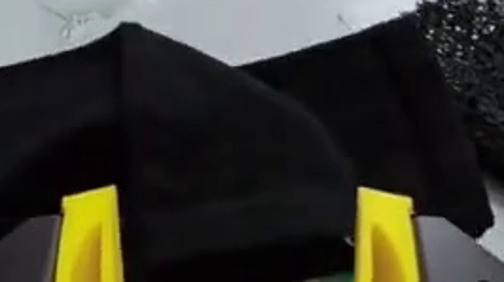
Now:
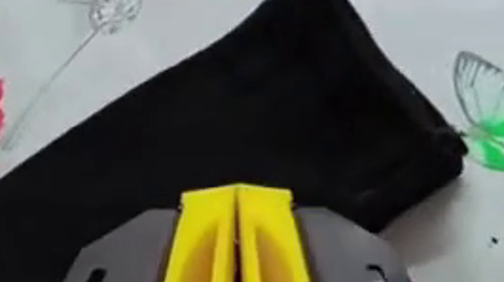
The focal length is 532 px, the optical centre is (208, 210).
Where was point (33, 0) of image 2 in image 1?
out of view
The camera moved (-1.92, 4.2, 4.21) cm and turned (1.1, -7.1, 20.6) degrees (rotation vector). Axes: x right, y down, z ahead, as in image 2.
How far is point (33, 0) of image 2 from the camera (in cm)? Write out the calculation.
Same point in image 1: out of view, so can't triangulate
Depth ≈ 33.9 cm
